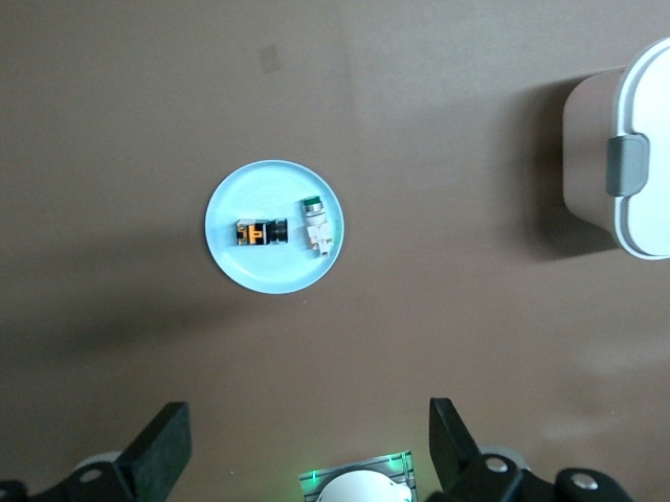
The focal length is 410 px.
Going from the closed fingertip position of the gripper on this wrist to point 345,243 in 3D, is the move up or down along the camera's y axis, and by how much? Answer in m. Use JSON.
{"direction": "up", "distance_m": 0.080}

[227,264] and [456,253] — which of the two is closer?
[227,264]

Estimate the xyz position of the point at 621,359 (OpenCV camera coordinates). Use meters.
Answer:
(0.481, 0.177, 0.683)

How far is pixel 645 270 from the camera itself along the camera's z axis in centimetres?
64.0

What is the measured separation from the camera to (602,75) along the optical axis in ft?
1.59

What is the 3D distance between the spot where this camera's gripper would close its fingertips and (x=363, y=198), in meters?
0.43

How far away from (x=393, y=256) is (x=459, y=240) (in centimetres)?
10.1

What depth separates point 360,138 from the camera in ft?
1.78

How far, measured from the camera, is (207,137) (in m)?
0.52

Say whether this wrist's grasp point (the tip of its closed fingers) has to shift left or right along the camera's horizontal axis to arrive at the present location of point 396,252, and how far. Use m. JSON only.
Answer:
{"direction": "right", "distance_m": 0.095}

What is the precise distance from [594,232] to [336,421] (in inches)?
19.72

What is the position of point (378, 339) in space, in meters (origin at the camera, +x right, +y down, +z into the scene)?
(0.062, 0.130, 0.627)

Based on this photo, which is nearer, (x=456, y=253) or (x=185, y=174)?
(x=185, y=174)

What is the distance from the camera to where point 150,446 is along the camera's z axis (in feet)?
0.39

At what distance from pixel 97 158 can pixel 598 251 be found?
72.9 centimetres

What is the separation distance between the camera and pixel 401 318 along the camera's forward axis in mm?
622

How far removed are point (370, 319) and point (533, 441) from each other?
39.0 cm

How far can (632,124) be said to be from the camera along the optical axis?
1.380 ft

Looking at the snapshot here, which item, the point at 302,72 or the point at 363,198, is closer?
the point at 302,72

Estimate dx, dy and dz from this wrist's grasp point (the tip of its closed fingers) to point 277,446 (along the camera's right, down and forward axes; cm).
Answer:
(-8.9, 25.1, 49.9)

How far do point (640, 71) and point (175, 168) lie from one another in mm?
539

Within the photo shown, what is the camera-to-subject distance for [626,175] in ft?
1.42

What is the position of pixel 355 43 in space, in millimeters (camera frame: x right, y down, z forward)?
(22, -269, 510)

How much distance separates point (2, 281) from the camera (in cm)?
54.7
